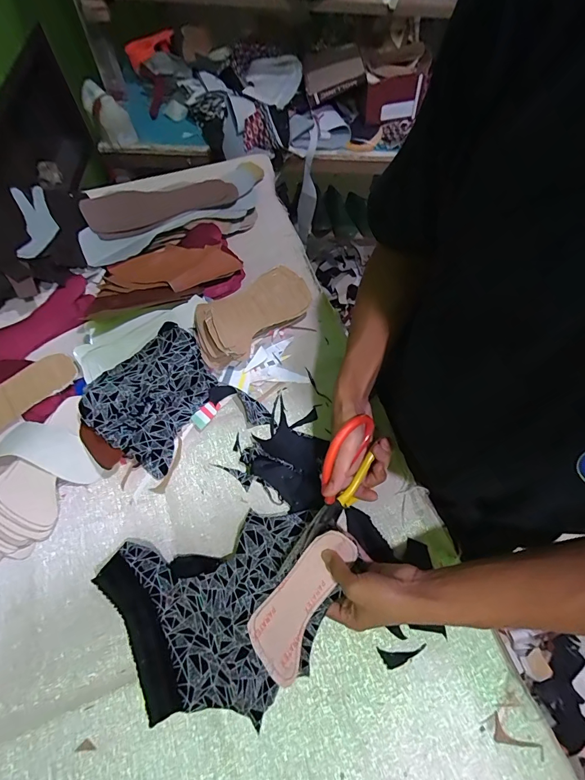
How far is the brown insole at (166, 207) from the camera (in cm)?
65.9
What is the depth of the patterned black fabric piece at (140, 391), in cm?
52.1
